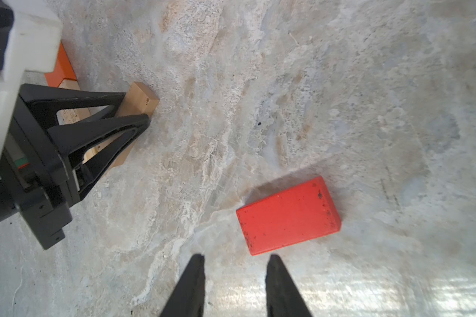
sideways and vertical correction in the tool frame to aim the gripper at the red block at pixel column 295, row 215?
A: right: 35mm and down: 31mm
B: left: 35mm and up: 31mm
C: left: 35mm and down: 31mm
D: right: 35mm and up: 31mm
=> A: right: 35mm and down: 31mm
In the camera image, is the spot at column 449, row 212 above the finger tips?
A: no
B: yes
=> B: yes
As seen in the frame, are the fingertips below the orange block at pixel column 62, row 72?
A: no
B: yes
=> B: yes
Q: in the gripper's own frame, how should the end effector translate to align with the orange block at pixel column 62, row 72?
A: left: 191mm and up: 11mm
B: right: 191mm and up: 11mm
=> A: left: 191mm and up: 11mm
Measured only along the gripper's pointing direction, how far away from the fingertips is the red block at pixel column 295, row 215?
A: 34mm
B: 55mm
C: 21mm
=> B: 55mm
